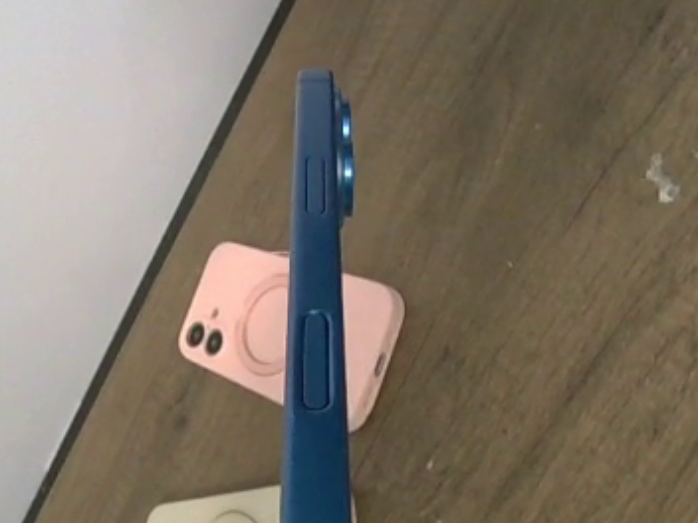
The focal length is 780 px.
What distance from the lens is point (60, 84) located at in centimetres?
47.7

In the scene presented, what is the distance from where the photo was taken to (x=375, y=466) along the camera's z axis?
1.201 ft

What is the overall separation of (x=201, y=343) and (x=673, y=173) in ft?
0.891

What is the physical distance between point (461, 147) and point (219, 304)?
0.169 metres

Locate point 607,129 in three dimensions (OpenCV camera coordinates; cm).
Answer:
(10.9, -5.5, 33.9)

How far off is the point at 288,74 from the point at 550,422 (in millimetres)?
282

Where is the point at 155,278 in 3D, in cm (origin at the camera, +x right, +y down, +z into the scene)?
(-14.0, 1.2, 55.7)

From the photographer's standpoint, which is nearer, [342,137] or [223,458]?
[342,137]

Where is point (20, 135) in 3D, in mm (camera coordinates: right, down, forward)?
(-202, -77, 474)

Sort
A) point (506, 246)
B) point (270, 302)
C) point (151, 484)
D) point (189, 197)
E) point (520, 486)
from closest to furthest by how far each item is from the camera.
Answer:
point (520, 486) → point (506, 246) → point (270, 302) → point (151, 484) → point (189, 197)

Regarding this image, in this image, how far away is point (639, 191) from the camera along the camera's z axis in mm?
321

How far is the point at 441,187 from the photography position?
1.278 feet

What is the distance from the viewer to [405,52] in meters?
0.433

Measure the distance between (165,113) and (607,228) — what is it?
12.60 inches

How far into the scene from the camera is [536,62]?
1.225 feet

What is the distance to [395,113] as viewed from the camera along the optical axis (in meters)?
0.424

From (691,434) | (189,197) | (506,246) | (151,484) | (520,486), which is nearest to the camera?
(691,434)

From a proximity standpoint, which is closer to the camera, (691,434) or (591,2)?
(691,434)

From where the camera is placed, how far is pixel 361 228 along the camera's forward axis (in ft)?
1.367

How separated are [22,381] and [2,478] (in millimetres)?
84

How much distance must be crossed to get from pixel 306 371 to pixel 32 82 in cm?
43.0

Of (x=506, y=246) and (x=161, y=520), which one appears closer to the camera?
(x=506, y=246)

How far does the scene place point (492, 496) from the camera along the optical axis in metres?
0.323
